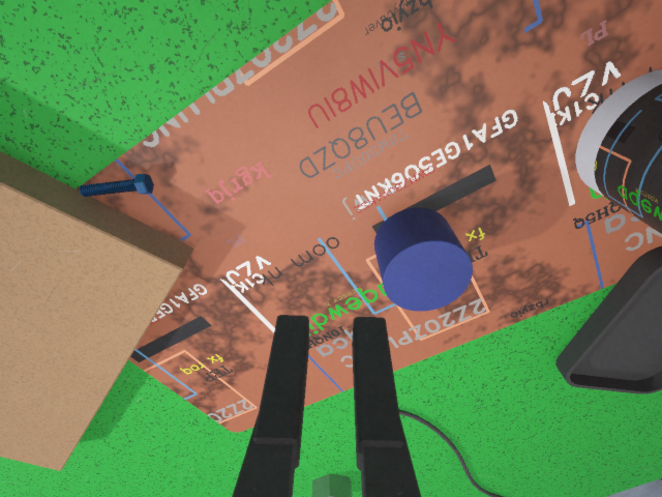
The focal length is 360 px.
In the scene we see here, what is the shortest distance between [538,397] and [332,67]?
304 millimetres

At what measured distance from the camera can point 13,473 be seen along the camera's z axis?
0.343 m

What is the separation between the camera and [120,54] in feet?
0.505

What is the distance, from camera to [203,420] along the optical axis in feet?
1.000

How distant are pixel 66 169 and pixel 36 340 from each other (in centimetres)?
10.8

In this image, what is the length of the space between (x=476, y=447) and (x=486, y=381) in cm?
10.2

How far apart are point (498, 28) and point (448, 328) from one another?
178mm

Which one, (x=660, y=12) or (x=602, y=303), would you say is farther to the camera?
(x=602, y=303)

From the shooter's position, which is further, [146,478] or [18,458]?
[146,478]

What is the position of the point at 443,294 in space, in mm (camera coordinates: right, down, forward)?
(58, 24, 186)

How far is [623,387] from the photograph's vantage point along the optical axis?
274 millimetres

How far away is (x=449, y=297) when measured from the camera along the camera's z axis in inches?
7.36

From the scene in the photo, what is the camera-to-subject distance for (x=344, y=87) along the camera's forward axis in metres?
0.162

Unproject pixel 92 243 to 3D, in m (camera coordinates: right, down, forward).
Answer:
(-0.119, -0.002, 0.178)

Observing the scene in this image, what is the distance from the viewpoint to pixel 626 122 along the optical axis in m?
0.154

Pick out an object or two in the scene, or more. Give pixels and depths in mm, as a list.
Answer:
- tray [627, 339]: 256 mm
- cylinder [421, 260]: 173 mm
- bolt [120, 186]: 177 mm
- nut [332, 486]: 353 mm

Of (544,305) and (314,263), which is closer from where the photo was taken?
(314,263)

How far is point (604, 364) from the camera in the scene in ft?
0.891
